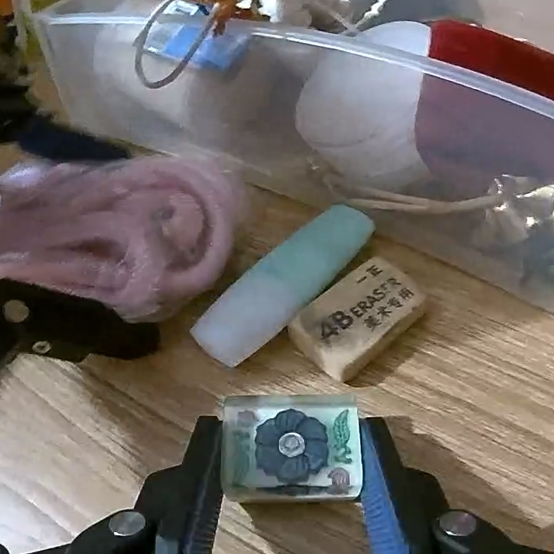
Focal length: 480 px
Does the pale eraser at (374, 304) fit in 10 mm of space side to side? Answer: No.
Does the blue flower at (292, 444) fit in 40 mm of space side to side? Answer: Yes.
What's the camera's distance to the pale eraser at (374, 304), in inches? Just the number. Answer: 5.7
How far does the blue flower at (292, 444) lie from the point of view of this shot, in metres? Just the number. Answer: 0.118
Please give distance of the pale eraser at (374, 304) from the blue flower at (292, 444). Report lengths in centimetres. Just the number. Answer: 5.2
